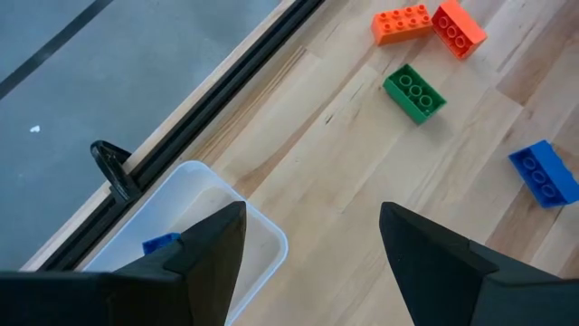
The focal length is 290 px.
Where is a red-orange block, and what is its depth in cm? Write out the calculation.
Pixel: (403, 23)
Edges: (371, 31), (430, 18)
Size in the image = sqrt((430 - 371)^2 + (31 - 18)^2) = 60 px
True size: about 6.9 cm
Depth = focal length * true size / size in the image = 290 * 6.9 / 60 = 33.4 cm
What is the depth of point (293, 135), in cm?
34.0
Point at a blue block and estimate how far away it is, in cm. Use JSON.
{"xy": [544, 171], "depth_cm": 29.2}
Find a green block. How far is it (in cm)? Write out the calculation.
Pixel: (411, 91)
Edges: (392, 73), (433, 113)
Size in the image = sqrt((433 - 392)^2 + (113 - 73)^2) = 57 px
True size: about 6.4 cm
Depth = focal length * true size / size in the image = 290 * 6.4 / 57 = 32.6 cm
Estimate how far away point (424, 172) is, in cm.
32.4
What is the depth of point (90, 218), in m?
0.306
